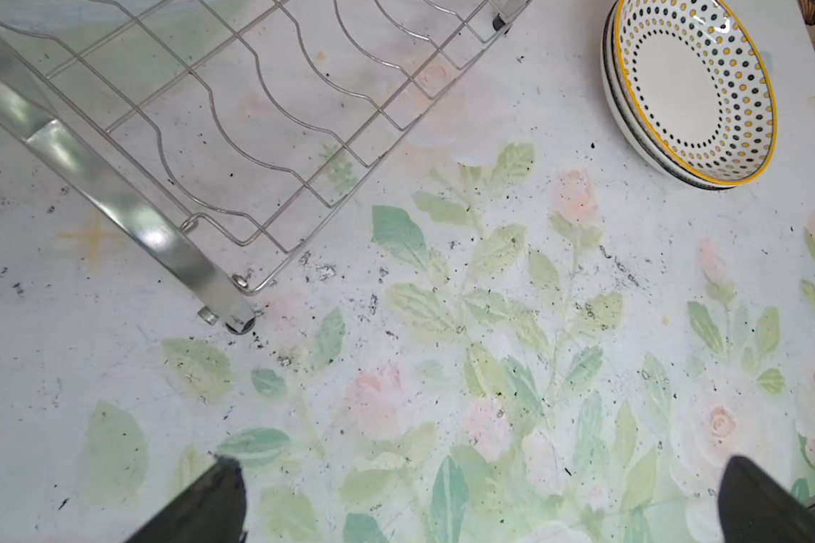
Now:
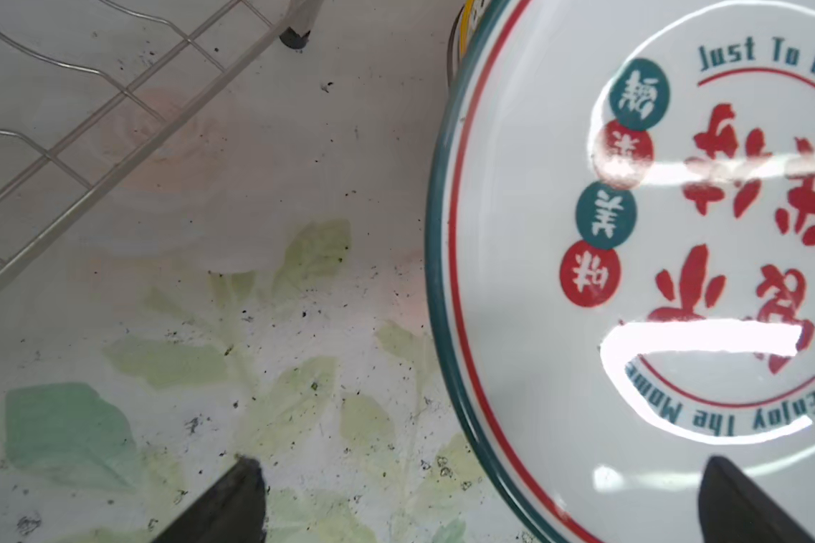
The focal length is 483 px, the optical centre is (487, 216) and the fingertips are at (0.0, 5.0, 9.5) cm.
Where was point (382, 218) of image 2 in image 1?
[553, 146]
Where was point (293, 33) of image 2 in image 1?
[501, 21]
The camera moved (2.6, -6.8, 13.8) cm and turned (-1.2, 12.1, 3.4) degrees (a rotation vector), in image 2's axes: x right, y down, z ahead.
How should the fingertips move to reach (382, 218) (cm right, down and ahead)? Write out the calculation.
Same point in image 1: (553, 146)
Lens distortion: small, but non-square pixels can throw off triangulation
Depth: about 28.6 cm
Right of the camera = (x - centre x) * depth / focal length = (382 - 487) * 28.6 / 483 = -6.2 cm
Down from the camera = (y - centre y) * depth / focal length = (218 - 216) * 28.6 / 483 = 0.1 cm
From the fingertips = (right, down, depth) - fingertips = (-6.2, 0.1, 28.6) - (0.0, 5.0, 9.5) = (-6.2, -4.9, 19.1) cm
Would closing now pinch that exact spot? no
